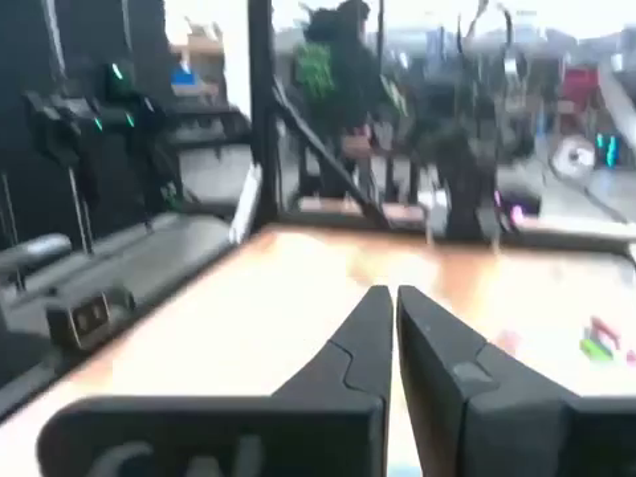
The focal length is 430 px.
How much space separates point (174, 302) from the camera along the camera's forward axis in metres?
0.560

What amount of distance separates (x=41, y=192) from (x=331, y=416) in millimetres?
2229

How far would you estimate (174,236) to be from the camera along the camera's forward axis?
31.59 inches

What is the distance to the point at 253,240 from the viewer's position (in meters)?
0.787

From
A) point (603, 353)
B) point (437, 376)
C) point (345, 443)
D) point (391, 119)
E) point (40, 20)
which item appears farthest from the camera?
point (40, 20)

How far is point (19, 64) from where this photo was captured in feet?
5.869

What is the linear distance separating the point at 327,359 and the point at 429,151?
1.876 feet

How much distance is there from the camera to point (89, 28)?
6.480 feet

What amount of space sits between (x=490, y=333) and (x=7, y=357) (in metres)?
0.499

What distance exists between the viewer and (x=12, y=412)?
37.3 centimetres

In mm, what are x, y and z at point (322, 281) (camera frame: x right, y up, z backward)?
(8, -61, -615)

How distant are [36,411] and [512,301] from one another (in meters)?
0.517

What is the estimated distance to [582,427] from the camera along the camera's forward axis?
0.032 meters

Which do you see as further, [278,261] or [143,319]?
[278,261]

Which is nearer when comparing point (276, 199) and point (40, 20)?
point (276, 199)

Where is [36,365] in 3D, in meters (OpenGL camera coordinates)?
(-0.267, -0.120, -0.423)

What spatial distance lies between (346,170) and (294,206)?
0.409 feet

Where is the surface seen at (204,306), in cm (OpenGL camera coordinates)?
(-14.0, -8.5, -54.7)

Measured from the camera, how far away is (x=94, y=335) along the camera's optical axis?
0.453 metres

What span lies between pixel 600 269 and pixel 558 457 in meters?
0.738

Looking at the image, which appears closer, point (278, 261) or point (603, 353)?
point (603, 353)

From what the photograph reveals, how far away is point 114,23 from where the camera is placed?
2.051 meters

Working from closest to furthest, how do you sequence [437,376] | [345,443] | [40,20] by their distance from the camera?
1. [345,443]
2. [437,376]
3. [40,20]
